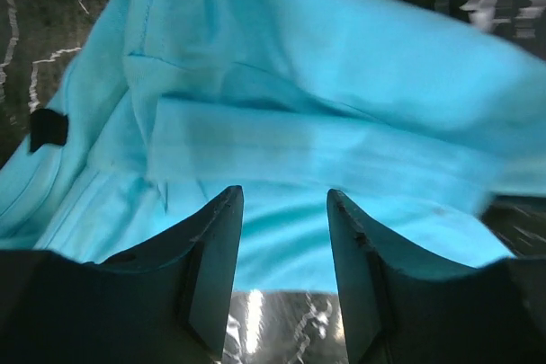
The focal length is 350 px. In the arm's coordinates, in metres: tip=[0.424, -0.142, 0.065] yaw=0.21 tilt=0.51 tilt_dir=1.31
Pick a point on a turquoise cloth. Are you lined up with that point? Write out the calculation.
Turquoise cloth: at (238, 62)
Spot straight below the gripper: (275, 176)
Error right in the picture ≈ -0.012 m
Error up in the picture ≈ 0.052 m
Picture right, in the arm's axes = (cos(yaw), sin(yaw)) = (cos(0.21), sin(0.21)) = (0.978, 0.208)
Picture up, in the arm's axes = (-sin(yaw), cos(yaw)) = (-0.208, 0.978)
Move = error right * picture right + error up * picture up = -0.012 * (0.978, 0.208) + 0.052 * (-0.208, 0.978) = (-0.023, 0.048) m
Target = tip + move = (0.424, -0.142) + (-0.023, 0.048) = (0.401, -0.094) m
Length of the move = sqrt((-0.023)^2 + 0.048^2) = 0.053 m
Lined up (within 0.02 m)? 0.053 >= 0.02, so no
